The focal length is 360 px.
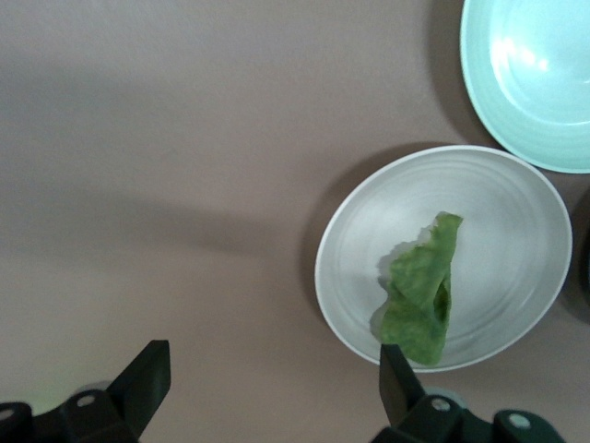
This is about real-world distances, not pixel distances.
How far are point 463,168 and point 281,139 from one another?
0.449ft

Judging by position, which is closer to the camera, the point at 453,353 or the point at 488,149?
the point at 488,149

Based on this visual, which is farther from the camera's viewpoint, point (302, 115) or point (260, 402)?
point (260, 402)

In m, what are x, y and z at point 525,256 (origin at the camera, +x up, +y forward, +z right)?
(-0.025, 0.289, 0.185)

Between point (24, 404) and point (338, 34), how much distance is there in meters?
0.254

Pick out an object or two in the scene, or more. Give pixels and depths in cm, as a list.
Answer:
- beige plate [360, 250]: 29.4 cm
- lettuce [420, 299]: 27.1 cm

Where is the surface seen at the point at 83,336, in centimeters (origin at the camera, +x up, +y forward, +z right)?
(-10.3, 33.0, -20.0)

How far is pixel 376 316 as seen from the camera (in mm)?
315

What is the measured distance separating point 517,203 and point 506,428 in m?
0.224

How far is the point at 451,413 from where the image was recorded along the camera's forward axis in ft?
0.329

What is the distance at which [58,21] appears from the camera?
23.8cm

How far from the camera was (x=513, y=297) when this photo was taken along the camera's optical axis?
30.2 centimetres

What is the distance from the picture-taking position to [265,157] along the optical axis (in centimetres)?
27.2

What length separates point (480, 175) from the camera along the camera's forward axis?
0.267 meters

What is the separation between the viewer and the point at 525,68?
243mm

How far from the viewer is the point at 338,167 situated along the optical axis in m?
0.276

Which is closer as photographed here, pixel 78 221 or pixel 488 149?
pixel 488 149

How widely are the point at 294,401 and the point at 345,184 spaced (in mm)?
230
